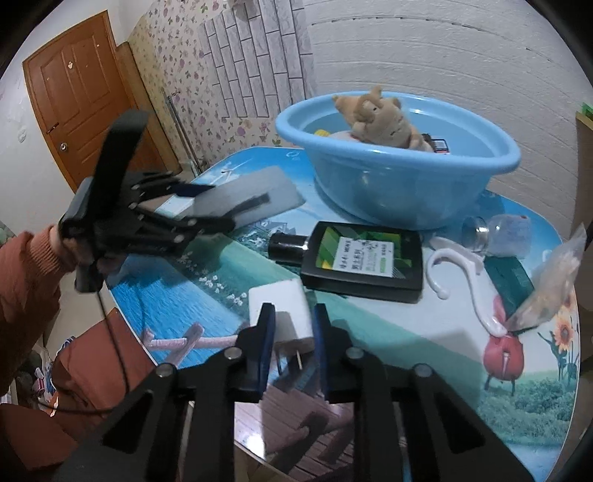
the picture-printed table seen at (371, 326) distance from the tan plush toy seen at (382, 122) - 6 in
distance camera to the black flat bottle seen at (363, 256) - 6 in
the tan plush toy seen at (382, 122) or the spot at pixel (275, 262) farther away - the spot at pixel (275, 262)
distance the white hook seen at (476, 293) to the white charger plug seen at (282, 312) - 6 in
